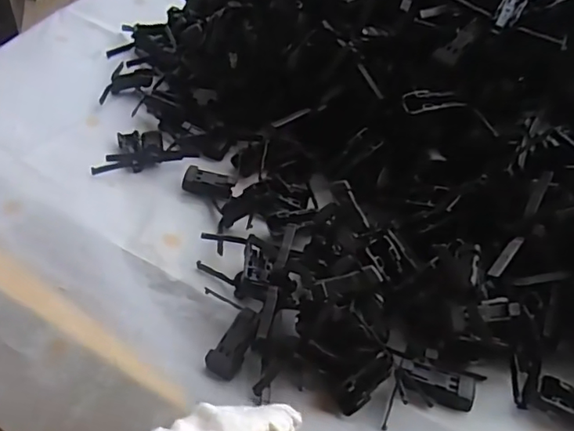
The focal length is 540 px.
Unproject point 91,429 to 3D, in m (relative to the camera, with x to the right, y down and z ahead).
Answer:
(-0.130, 0.142, 0.329)

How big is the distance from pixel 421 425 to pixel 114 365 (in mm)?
204

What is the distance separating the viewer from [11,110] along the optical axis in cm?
51.1

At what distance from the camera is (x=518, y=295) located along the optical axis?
0.38 meters

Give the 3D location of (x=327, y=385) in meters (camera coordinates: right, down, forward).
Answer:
(0.024, 0.112, 0.354)

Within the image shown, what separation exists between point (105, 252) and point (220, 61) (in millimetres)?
214

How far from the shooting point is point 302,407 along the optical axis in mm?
347

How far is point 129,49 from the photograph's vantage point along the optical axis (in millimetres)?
620

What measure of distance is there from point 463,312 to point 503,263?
40 mm

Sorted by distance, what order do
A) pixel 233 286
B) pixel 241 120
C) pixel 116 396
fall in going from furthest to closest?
pixel 241 120
pixel 233 286
pixel 116 396

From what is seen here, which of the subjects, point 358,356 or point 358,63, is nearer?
point 358,356

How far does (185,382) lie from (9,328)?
137 mm

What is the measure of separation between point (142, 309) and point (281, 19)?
0.28 metres

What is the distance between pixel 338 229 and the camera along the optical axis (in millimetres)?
402

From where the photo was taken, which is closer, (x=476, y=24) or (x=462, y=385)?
(x=462, y=385)

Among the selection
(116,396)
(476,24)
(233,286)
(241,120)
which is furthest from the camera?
(241,120)

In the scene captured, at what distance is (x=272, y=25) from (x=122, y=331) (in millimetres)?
298

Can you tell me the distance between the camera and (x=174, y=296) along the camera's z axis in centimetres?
39.8

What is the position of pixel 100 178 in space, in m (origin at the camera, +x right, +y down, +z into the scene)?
(-0.171, -0.034, 0.468)

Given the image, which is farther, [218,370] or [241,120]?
[241,120]

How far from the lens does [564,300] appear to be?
1.265 feet

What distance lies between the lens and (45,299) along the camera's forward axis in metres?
0.37

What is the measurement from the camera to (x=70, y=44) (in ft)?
2.00
